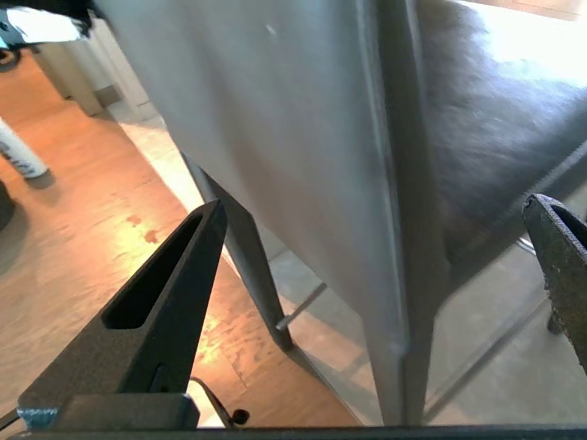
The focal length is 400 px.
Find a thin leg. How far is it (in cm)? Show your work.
Location: (243, 239)
Edges: (230, 254), (260, 239)
Size in pixels = √((260 − 230)² + (254 − 239)²) = 34 px
Physical size ≈ 5.3 cm
Depth = focal length × physical size ÷ size in pixels = 400 × 5.3 ÷ 34 = 62.4 cm
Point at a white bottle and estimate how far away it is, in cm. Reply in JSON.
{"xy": [3, 139], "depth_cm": 130.7}
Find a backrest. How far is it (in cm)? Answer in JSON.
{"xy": [288, 101], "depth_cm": 15.6}
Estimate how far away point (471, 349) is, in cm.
77.2
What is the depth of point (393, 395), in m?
0.327
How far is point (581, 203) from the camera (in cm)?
100.4
